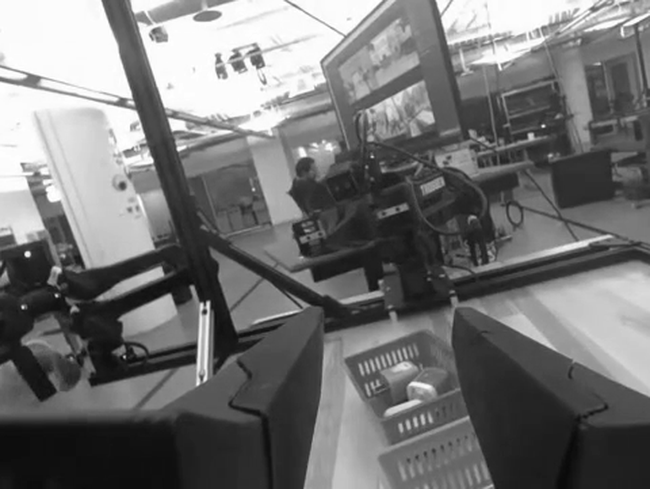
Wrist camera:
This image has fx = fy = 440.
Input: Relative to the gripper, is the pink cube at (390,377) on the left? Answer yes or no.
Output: No
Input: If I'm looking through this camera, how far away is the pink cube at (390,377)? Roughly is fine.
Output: ~0.49 m
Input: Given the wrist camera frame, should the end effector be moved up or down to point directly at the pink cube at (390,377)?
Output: Down
